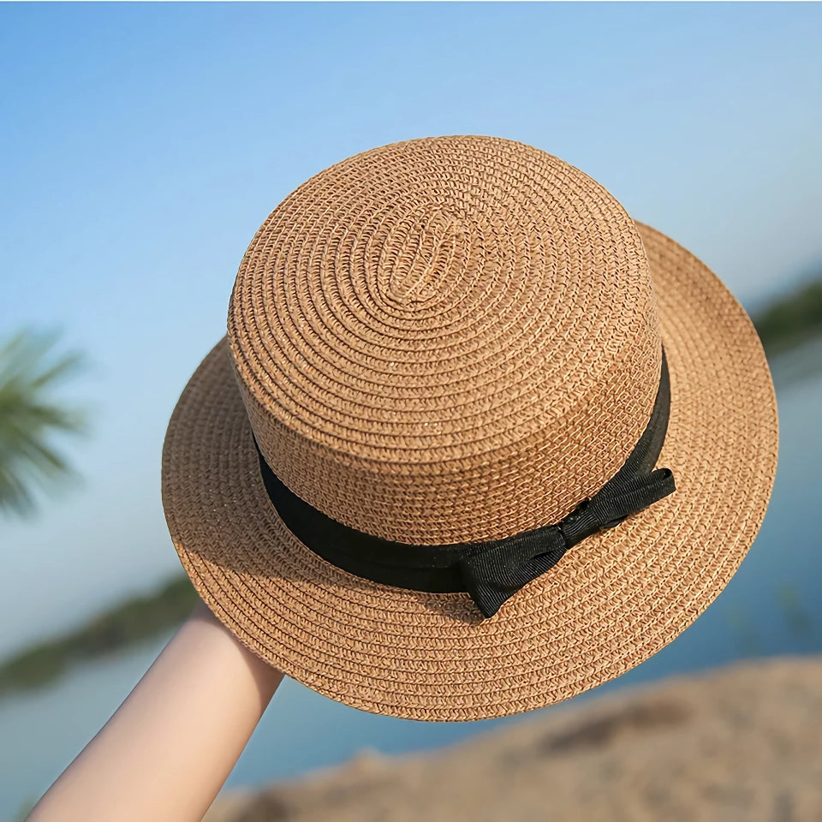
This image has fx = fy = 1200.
> Can you tell whether the hat crown at pixel 448,339 is broader than 3.8 in?
(A) Yes
(B) No
A
> Ignore everything else; how wide is the hat brim at pixel 539,617?
(A) 10.8 in
(B) 5.9 in
(C) 1.8 in
(D) 3.2 in
A
> Estimate, in the real 3D scene, the distance from the hat crown at pixel 448,339 to the hat brim at pixel 539,617.
(A) 5.5 in
(B) 3.7 in
A
> Guess how far the hat brim at pixel 539,617 is from the lens.
(A) 4.7 in
(B) 10.1 in
(C) 21.9 in
C
> Depth to the hat crown at pixel 448,339, please.
(A) 77.4 in
(B) 39.8 in
(C) 20.4 in
(D) 150.8 in
C
